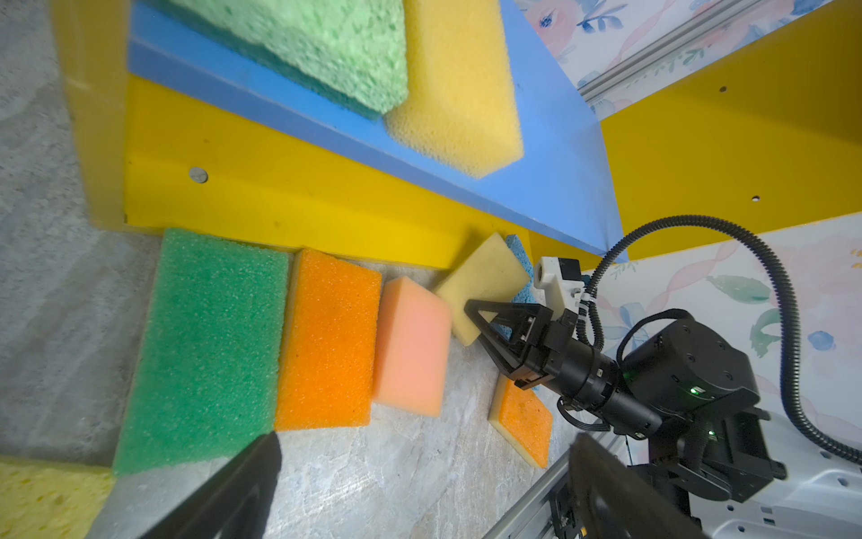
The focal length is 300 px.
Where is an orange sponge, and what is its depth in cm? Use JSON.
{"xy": [333, 294], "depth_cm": 23.0}
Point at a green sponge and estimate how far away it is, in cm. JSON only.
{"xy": [202, 401], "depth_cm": 16.2}
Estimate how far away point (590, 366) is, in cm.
28.3
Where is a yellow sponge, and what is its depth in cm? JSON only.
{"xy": [456, 122], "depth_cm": 12.7}
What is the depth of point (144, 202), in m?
0.168
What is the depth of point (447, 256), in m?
0.351
